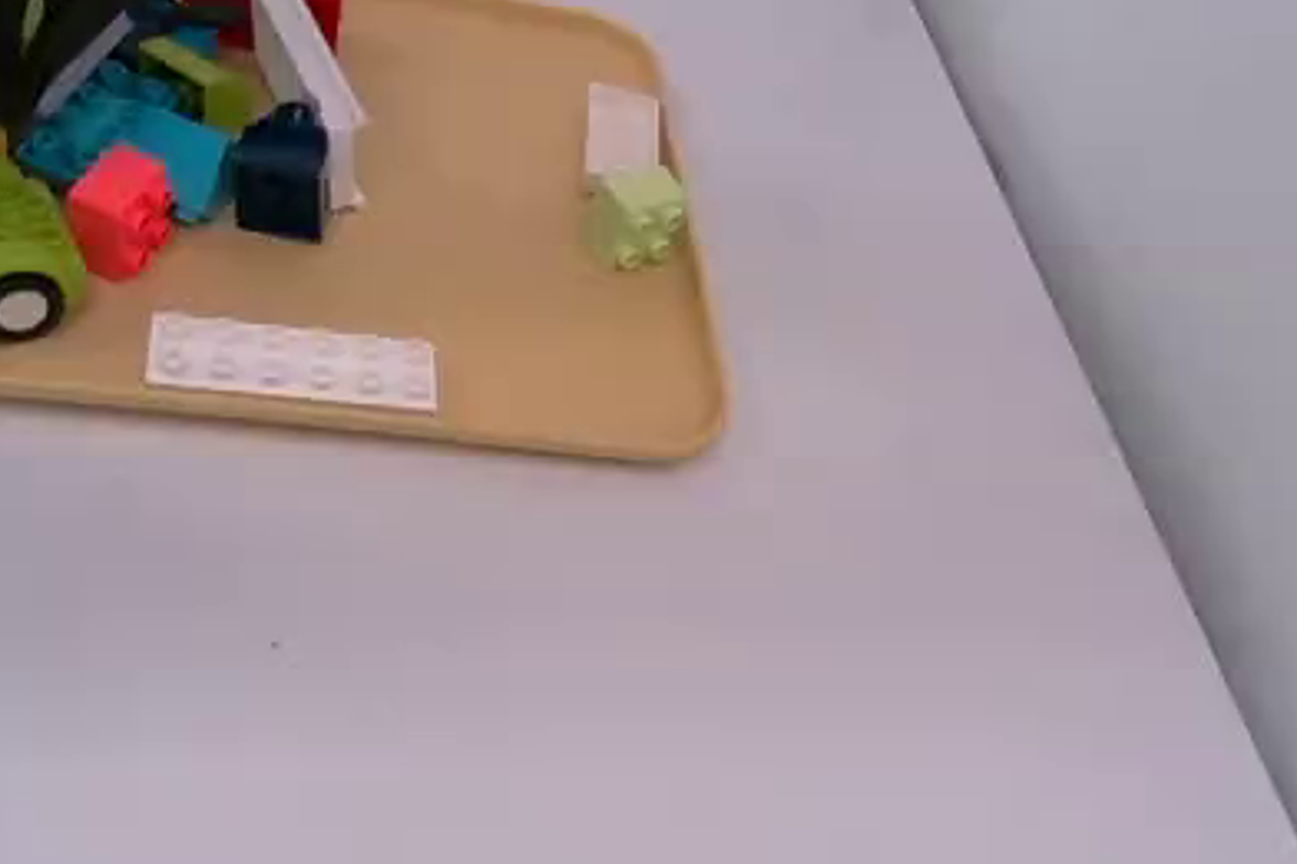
(1) narrower than 6 centimeters, the light green block seen at (640, 206)? Yes or no?
Solution: Yes.
